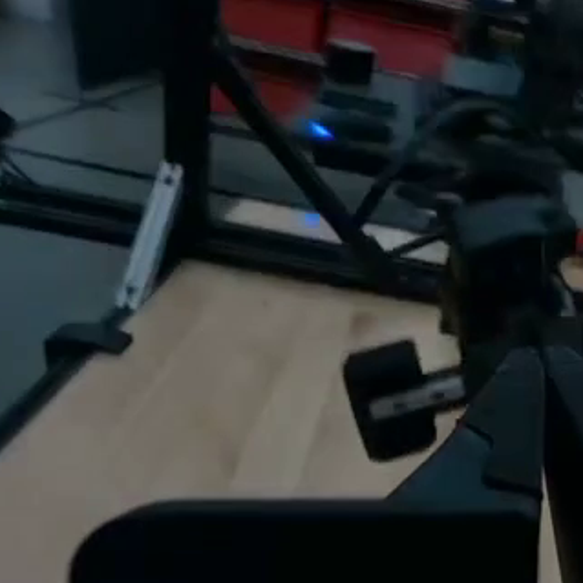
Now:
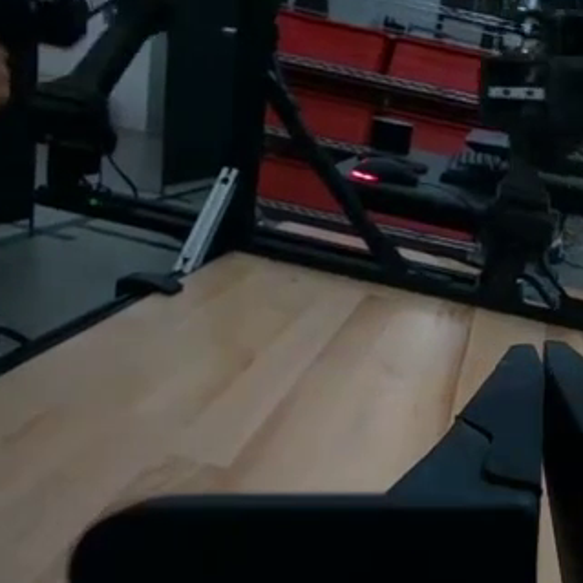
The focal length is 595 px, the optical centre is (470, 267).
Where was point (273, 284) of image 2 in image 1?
[242, 313]
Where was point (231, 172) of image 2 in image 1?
[175, 170]
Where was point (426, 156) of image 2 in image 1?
[389, 80]
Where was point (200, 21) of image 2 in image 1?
out of view
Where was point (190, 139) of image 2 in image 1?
[105, 36]
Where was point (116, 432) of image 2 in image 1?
out of view
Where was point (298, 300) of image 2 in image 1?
[277, 337]
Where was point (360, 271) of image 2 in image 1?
[341, 280]
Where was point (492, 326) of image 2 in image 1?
hidden
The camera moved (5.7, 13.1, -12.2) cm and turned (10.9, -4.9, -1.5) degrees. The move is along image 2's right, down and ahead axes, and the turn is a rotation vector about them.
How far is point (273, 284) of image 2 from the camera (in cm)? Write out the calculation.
Match in image 1: (242, 313)
Lens distortion: small
Without the rotation = (242, 313) rotated by (-10.9, 4.9, 1.5) degrees = (290, 422)
Shift in y = 422 - 284 = 138 px
Pixels from centre = 422 - 267 = 155 px
Depth = (focal length * move down - pixels from centre * move ahead) / shift = (595 * 13.1 - 155 * (-12.2)) / 138 = (7794.5 - (-1891)) / 138 = 9685.5 / 138 = 70.2 cm
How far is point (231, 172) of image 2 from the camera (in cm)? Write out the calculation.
Match in image 1: (175, 170)
Lens distortion: small
Without the rotation = (175, 170) rotated by (-10.9, 4.9, 1.5) degrees = (241, 279)
Shift in y = 279 - 172 = 107 px
Pixels from centre = 279 - 267 = 12 px
Depth = (focal length * move down - pixels from centre * move ahead) / shift = (595 * 13.1 - 12 * (-12.2)) / 107 = (7794.5 - (-146.4)) / 107 = 7940.9 / 107 = 74.2 cm
